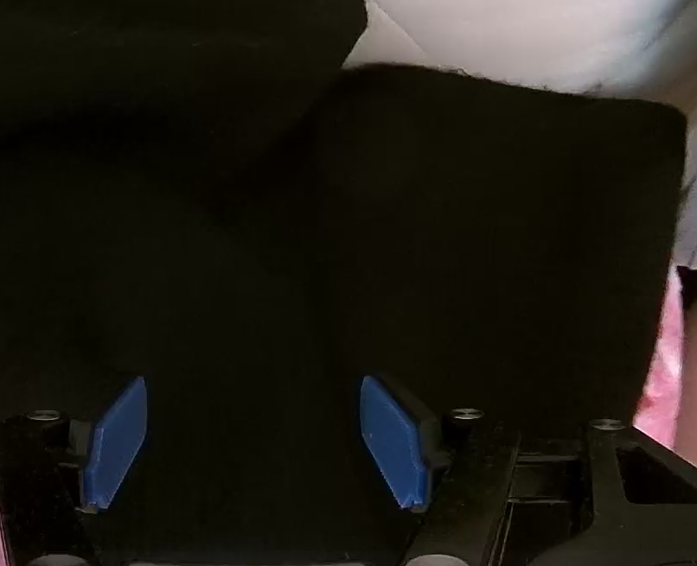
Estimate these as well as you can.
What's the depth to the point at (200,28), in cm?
20.1 cm.
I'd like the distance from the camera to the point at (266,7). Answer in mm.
211 mm.
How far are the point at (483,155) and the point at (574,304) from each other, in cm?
6.6 cm.
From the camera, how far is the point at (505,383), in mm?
206 mm.
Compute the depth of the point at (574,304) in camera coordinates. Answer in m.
0.219 m.
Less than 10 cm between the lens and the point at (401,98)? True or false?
False.
